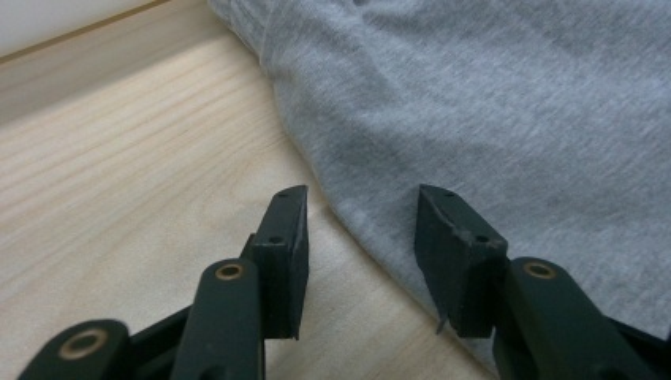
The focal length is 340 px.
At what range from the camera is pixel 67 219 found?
0.113 m

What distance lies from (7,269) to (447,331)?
0.135 m

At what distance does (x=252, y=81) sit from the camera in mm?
145

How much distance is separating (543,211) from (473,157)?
2.5 cm

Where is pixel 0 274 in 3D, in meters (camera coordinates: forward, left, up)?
(0.105, 0.102, -0.026)

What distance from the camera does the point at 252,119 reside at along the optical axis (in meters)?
0.135

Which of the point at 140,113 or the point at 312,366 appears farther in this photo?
the point at 140,113

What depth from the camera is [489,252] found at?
68mm

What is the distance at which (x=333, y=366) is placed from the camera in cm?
9.7

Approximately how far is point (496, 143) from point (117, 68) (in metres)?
0.152

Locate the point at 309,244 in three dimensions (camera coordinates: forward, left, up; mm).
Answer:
(112, 9, -18)

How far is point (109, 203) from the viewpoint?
0.117 meters

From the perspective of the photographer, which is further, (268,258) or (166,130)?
(166,130)

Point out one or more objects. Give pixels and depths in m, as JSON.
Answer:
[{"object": "shorts", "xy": [492, 103], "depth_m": 0.120}]

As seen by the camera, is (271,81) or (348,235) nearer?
(348,235)

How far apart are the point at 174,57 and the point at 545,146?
5.89 inches

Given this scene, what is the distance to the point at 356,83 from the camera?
108 mm

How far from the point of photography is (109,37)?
0.503 feet
